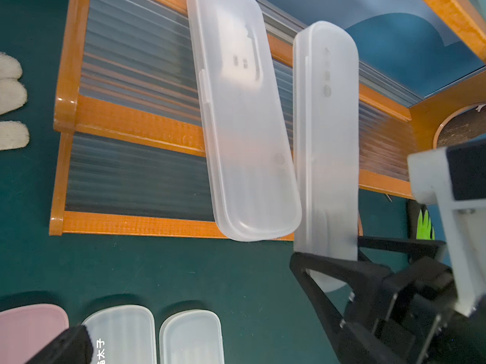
- The held case seen at (325, 155) — how much sideways and how much up or down to line up (cm)? Use a full sentence.
- Lining the jaws up with the held case seen at (325, 155) requires a translation of 9.5 centimetres to the right and 0.6 centimetres up.
- What's the remaining forward stroke to the held case seen at (325, 155) (cm)? Use a full sentence.
- Looking down the gripper's axis, the fingertips are behind the held case seen at (325, 155) by 14.7 centimetres.
